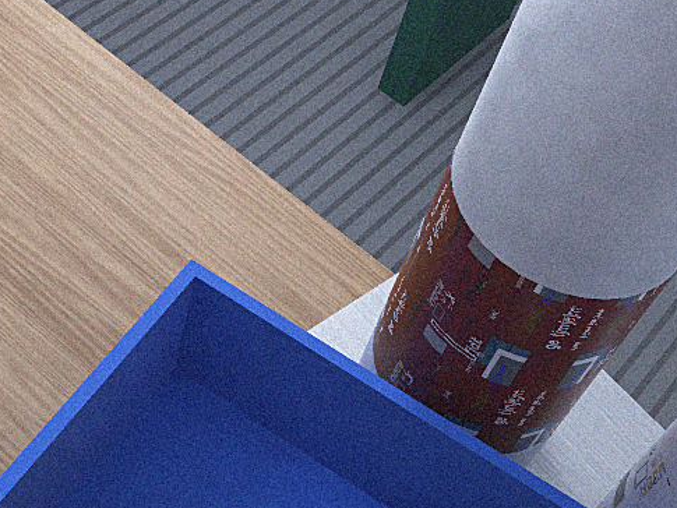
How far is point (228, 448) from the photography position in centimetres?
53.0

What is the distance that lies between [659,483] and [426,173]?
143.0cm

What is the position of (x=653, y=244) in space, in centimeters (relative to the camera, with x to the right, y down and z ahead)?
(9.9, -0.3, 40.1)

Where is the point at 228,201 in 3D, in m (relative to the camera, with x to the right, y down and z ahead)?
(-0.054, -0.026, 0.613)

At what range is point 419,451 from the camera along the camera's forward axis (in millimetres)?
491

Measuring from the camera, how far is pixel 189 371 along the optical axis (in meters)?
0.543

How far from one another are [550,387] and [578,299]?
2.35 inches

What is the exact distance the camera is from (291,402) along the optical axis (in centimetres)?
51.6

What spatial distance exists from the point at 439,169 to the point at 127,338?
1.468m

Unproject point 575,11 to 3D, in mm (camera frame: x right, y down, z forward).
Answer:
(68, -70, 365)

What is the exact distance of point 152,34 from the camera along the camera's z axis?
1.945 m

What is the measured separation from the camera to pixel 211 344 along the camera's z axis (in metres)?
0.518

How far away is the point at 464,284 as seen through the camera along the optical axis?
444mm

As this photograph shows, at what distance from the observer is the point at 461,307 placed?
1.484 feet

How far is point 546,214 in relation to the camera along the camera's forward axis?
399 millimetres
